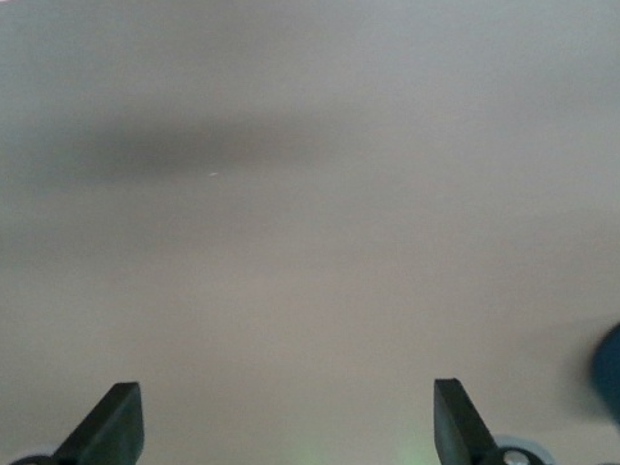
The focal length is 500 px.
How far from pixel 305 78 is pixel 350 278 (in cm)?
19.3

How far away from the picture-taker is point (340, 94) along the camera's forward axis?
14.65 inches

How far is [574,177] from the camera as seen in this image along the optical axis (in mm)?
410

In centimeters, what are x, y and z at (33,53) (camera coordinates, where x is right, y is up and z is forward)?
(-20.1, 13.1, 35.6)

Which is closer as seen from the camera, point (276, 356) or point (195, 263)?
point (195, 263)

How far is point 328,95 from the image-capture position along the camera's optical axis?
0.37 m

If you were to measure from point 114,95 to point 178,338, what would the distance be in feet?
0.83

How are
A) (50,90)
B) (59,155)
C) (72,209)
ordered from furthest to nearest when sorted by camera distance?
(72,209) → (59,155) → (50,90)

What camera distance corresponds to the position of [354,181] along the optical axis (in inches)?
16.24

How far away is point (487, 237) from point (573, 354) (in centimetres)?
19.3

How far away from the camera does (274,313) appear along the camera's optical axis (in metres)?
0.49

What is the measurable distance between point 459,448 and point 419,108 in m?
0.30

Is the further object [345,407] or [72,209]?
[345,407]

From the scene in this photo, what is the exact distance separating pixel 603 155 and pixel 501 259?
12.5cm

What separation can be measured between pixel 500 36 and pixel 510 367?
1.158 ft

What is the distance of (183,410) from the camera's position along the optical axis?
57.2cm

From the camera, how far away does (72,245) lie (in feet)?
1.47

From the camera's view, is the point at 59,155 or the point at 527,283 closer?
the point at 59,155

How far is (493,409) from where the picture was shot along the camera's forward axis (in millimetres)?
574

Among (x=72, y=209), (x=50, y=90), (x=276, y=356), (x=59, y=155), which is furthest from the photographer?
(x=276, y=356)

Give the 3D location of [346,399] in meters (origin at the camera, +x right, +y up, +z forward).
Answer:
(0.041, -0.186, 0.563)

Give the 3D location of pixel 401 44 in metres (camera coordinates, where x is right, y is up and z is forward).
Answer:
(0.067, 0.137, 0.351)

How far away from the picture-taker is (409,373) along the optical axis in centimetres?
54.1
